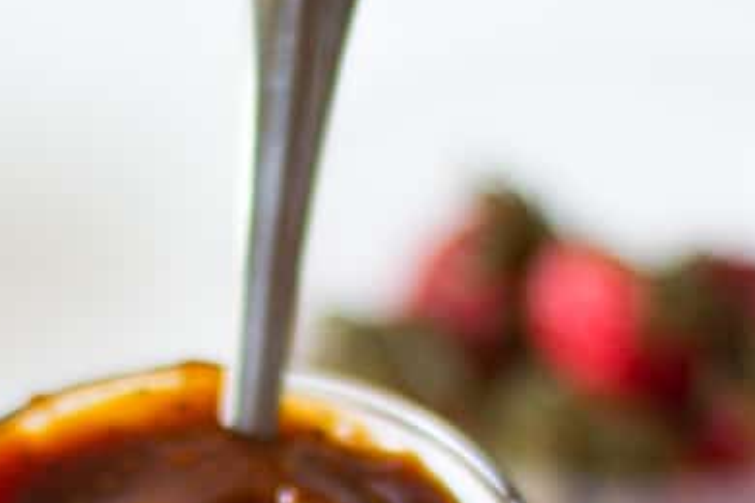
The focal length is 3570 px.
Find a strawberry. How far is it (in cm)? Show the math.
Position in the image: (479, 273)
Endpoints: (452, 335), (515, 194)
Size in pixels = sqrt((515 - 452)^2 + (335 - 194)^2) = 154 px
Actual size: about 2.7 cm
Distance = focal length * actual size / size in pixels = 3570 * 2.7 / 154 = 62.6 cm
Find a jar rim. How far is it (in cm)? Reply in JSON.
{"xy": [330, 414], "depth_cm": 44.0}
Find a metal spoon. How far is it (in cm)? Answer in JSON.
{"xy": [304, 2], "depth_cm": 39.8}
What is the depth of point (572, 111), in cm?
66.2
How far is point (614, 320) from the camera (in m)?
0.604
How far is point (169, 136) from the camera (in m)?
0.678
